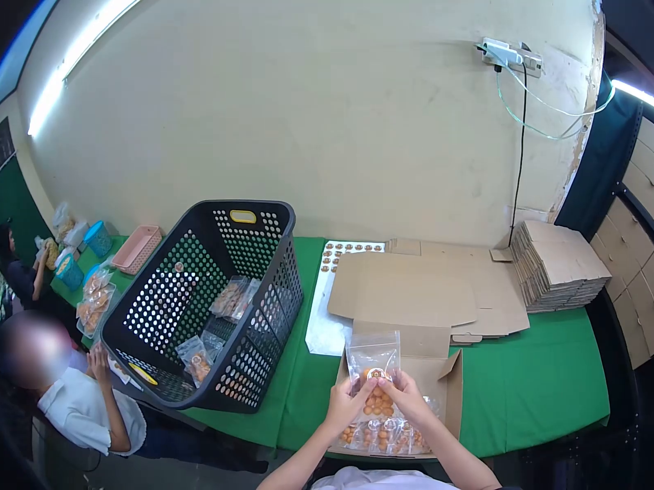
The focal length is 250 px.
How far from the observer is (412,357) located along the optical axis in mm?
660

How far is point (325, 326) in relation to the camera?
783 millimetres

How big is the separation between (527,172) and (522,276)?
0.404 meters

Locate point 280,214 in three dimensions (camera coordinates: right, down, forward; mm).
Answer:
(-129, -84, 685)

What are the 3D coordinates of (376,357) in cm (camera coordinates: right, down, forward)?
(8.5, 19.9, 40.5)

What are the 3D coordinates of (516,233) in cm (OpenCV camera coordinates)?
(77.4, -5.1, 81.3)

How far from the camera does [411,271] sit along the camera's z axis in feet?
2.777

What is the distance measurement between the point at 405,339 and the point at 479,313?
0.268 meters

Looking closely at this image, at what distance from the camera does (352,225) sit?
1023 mm

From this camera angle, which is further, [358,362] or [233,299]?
[233,299]

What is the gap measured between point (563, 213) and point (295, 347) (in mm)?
1191

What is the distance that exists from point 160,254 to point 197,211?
19.3 cm

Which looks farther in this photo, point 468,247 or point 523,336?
point 468,247

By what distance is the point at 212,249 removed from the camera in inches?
33.37

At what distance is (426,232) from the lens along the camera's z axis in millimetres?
944

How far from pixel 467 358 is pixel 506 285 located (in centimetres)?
32.9

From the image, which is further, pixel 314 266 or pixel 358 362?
pixel 314 266

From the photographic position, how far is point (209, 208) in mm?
768

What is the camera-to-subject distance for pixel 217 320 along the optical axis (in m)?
0.849

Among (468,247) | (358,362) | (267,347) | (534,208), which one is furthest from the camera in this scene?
(468,247)

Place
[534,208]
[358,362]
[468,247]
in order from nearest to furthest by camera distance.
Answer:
1. [358,362]
2. [534,208]
3. [468,247]

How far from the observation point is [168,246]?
692 mm

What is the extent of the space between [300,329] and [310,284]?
0.176 metres
